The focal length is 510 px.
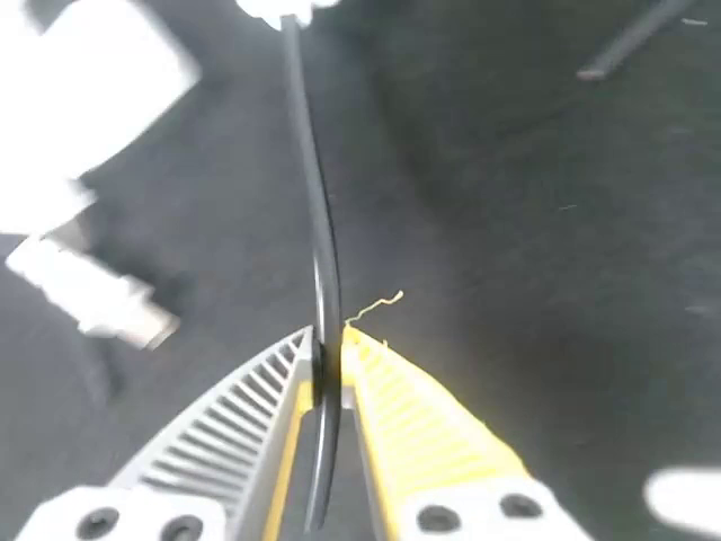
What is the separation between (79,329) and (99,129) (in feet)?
0.225

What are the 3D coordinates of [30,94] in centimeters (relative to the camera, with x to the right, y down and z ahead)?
(-9.7, -5.2, 15.6)

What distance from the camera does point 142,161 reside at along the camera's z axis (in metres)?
0.169

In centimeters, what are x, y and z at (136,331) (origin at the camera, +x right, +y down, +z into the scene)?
(-6.9, 2.2, 16.7)

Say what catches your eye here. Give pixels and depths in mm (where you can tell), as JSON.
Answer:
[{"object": "blurred white plug", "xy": [96, 301], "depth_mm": 161}, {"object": "white socket block", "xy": [96, 83]}, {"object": "thin black cable", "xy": [325, 248]}]

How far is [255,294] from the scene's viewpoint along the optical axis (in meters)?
0.174

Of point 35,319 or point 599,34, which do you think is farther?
point 35,319

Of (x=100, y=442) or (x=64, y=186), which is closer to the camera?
(x=64, y=186)

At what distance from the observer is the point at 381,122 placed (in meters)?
0.164

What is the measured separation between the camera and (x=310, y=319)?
0.175m

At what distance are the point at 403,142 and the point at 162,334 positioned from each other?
10.4cm

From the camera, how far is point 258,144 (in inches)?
6.56

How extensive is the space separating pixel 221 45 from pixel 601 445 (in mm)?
182

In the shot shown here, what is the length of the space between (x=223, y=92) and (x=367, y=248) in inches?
2.68

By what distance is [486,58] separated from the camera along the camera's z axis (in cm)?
16.0

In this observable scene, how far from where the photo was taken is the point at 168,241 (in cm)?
17.3

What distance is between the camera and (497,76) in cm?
16.0

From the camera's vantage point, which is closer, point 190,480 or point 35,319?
point 190,480
